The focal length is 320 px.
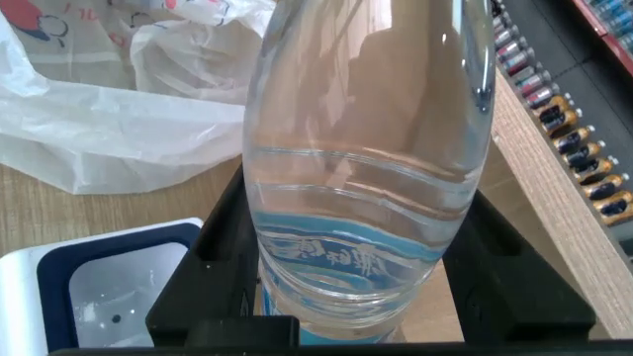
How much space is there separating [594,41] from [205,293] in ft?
6.851

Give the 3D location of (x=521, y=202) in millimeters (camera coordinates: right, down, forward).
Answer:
(148, 18, 231)

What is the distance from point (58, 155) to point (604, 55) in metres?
2.064

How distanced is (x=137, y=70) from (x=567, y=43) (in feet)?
6.536

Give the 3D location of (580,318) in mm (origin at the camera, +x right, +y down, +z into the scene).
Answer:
(52, 28, 63)

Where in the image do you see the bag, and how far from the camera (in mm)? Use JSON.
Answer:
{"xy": [120, 109], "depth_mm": 203}

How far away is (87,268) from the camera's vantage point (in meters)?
0.183

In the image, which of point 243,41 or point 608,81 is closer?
point 243,41

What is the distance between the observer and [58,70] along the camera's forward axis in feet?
0.915

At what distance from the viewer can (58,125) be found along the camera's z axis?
7.79 inches

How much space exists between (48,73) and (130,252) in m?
0.189

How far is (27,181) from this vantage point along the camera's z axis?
0.761 ft

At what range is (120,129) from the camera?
20.8 centimetres

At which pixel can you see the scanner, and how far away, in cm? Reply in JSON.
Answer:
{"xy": [109, 296], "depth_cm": 18.3}

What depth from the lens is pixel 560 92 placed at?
157.0 cm

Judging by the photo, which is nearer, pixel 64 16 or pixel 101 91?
pixel 101 91

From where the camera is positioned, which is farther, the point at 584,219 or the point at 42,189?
the point at 42,189

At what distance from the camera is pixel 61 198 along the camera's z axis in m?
0.241

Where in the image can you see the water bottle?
(366, 178)

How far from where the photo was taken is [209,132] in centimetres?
23.6
